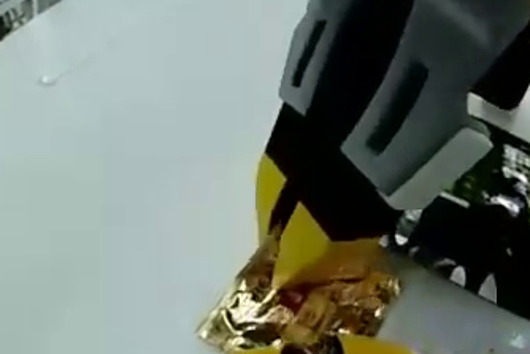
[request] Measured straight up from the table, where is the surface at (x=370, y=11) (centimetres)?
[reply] 9.5
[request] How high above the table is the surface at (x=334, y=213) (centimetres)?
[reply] 5.2
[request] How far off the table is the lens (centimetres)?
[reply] 13.5
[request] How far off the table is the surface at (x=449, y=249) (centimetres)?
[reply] 0.0
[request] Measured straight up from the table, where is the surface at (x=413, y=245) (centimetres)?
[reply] 0.0
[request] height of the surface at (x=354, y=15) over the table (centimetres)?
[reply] 9.4
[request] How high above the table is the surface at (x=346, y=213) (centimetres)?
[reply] 5.4
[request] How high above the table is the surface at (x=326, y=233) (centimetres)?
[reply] 4.8
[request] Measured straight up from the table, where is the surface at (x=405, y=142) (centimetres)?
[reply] 7.8
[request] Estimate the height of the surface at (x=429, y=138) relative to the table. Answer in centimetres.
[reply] 8.2
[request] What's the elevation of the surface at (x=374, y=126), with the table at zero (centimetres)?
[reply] 7.6
